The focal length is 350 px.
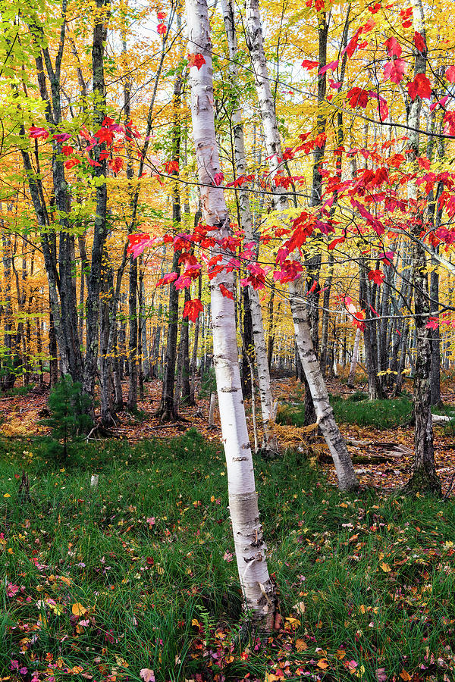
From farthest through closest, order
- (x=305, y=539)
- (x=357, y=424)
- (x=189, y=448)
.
1. (x=357, y=424)
2. (x=189, y=448)
3. (x=305, y=539)

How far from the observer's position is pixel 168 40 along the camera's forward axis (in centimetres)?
987

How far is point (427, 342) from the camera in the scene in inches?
182

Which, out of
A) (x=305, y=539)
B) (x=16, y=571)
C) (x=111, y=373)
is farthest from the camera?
(x=111, y=373)

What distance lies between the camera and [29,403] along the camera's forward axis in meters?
12.6

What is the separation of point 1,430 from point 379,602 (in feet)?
26.0

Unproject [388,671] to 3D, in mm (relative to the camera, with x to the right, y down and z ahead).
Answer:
(973, 1993, 2135)

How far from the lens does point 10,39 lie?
5.78 meters

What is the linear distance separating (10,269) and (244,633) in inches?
720

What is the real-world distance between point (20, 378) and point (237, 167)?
18.6 meters

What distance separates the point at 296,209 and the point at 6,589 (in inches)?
176

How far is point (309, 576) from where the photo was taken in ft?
9.76

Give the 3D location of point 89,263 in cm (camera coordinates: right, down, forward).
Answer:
(-442, -248, 1130)

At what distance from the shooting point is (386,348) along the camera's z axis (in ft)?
51.5

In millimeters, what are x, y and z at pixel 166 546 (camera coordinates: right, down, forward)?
(-570, 1922, 3303)

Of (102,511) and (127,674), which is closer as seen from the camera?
(127,674)

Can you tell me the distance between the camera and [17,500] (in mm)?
4117

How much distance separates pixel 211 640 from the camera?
7.79 feet

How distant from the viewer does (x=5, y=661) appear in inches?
86.8

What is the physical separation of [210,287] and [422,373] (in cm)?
355

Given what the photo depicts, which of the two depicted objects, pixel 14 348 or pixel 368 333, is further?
pixel 14 348

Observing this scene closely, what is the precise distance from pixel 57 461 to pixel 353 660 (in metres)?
4.81

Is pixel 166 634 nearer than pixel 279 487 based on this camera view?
Yes
